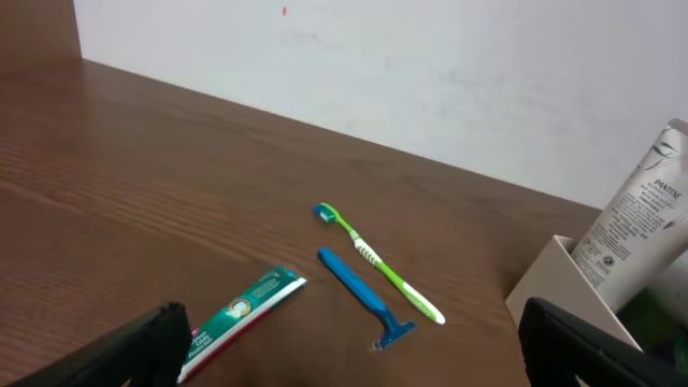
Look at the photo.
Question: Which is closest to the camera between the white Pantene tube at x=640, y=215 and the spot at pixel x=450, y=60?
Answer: white Pantene tube at x=640, y=215

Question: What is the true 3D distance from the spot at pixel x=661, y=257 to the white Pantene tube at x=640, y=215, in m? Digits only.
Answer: 0.031

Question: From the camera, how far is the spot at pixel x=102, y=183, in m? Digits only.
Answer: 0.361

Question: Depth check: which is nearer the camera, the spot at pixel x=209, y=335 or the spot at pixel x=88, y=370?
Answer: spot at pixel x=88, y=370

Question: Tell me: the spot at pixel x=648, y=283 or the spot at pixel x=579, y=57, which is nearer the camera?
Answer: spot at pixel x=648, y=283

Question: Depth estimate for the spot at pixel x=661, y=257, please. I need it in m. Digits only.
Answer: 0.243

